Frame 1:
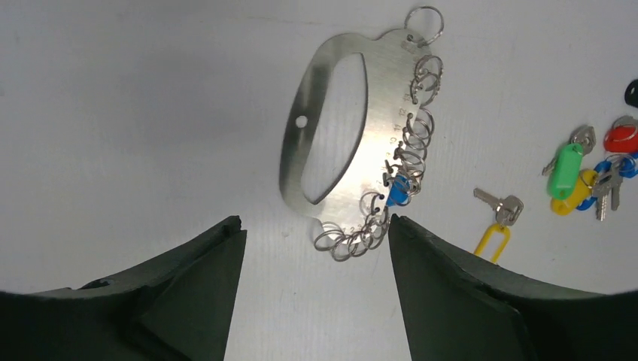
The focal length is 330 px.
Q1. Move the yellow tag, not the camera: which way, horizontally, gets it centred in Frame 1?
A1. Left

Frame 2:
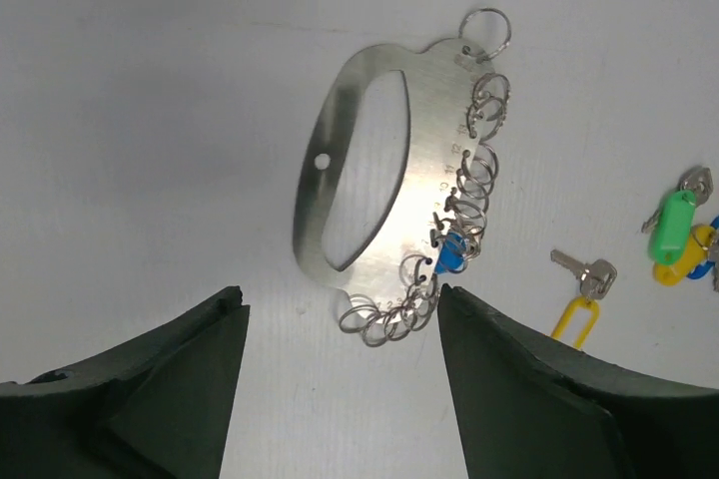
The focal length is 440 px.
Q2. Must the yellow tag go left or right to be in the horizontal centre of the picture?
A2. Left

